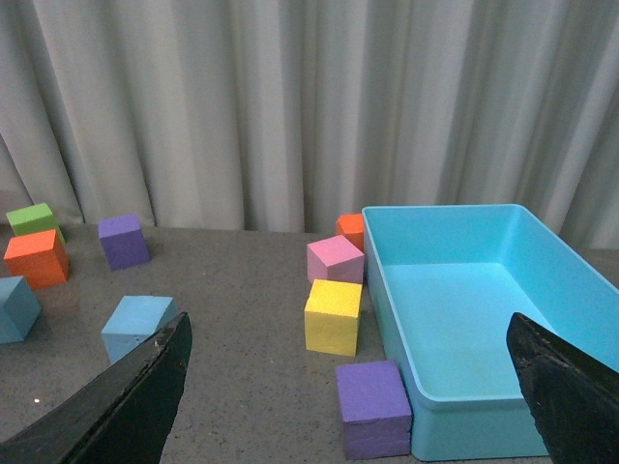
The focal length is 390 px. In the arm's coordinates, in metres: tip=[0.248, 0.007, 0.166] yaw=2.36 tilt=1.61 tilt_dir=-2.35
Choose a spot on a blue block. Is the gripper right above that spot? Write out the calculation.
Blue block: at (138, 316)
Where the gripper would land: below the picture
Gap right in the picture ≈ -0.203 m
Gap up in the picture ≈ 0.250 m
Picture right, in the arm's axes = (cos(yaw), sin(yaw)) = (cos(2.36), sin(2.36)) = (-0.710, 0.704)
Picture up, in the arm's axes = (-sin(yaw), cos(yaw)) = (-0.704, -0.710)
Move = gap right · picture right + gap up · picture up = -0.203 · (-0.710, 0.704) + 0.250 · (-0.704, -0.710) = (-0.032, -0.320) m
Target = tip + move = (0.248, 0.007) + (-0.032, -0.320) = (0.216, -0.313) m
Distance to move = √((-0.032)² + (-0.320)²) = 0.322 m
Lined up (within 0.02 m)? 0.322 ≥ 0.02, so no
